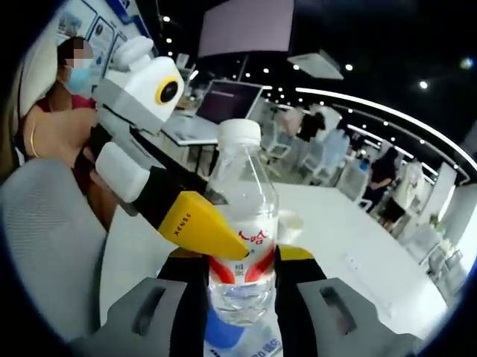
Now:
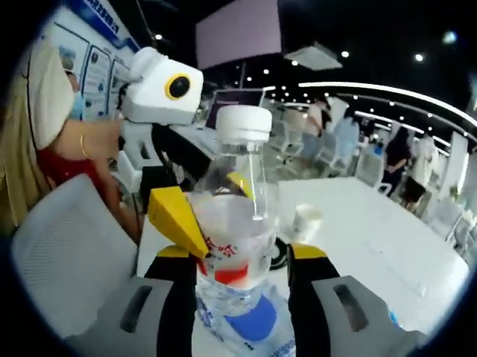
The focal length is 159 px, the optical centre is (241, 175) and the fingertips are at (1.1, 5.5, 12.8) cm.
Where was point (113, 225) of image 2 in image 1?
[90, 216]
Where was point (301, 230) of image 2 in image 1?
[279, 237]
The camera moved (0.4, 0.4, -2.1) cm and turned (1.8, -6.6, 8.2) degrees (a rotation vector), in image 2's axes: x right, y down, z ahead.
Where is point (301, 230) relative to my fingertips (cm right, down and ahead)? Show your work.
In image 1: (279, 237)
Lens distortion: small
Without the rotation = (279, 237) rotated by (-1.8, 6.6, -8.2) degrees = (309, 238)
Parallax in x = 309 - 301 = 8 px, too small to triangulate
Depth by eye ≈ 32.9 cm
Right of the camera ≈ 13.7 cm
Down from the camera ≈ 12.7 cm
Offset = (right, down, depth) - fingertips = (13.7, 12.7, 32.9) - (1.1, 5.5, 12.8) = (12.6, 7.2, 20.1) cm
Between the fingers? no
